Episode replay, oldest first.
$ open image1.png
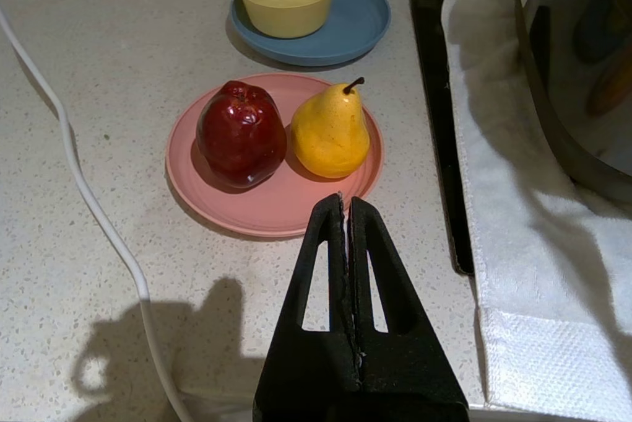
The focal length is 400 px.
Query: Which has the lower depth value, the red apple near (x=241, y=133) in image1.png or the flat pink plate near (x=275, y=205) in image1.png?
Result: The red apple.
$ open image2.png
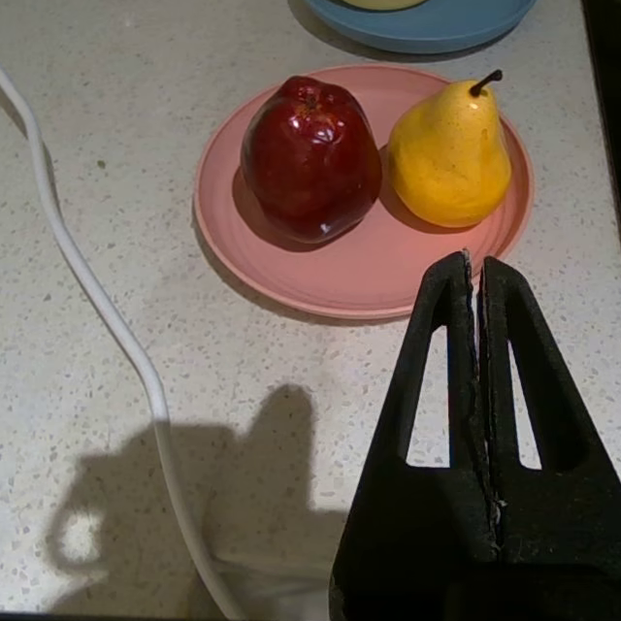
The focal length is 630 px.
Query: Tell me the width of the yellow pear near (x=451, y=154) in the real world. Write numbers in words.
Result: Six centimetres.
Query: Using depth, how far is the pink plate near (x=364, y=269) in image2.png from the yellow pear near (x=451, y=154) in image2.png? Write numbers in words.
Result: Eight centimetres.
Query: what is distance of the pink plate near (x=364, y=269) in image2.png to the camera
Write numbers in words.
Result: Thirty-four centimetres.
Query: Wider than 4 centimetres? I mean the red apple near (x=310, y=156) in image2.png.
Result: Yes.
